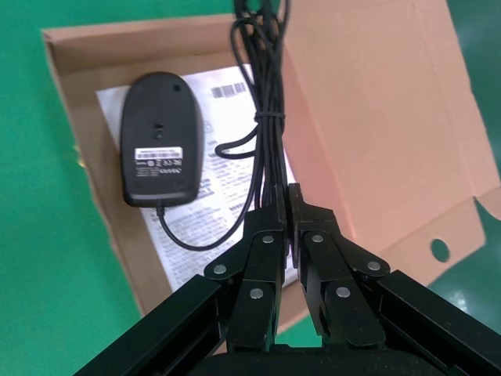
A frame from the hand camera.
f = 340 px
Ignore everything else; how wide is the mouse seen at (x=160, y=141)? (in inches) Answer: 2.5
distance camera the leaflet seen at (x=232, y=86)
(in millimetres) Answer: 326
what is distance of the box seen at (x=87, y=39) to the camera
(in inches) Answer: 8.8
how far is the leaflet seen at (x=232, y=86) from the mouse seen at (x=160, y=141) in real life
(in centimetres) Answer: 10.2
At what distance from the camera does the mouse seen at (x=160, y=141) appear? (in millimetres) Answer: 261
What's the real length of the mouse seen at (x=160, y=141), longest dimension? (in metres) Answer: 0.107
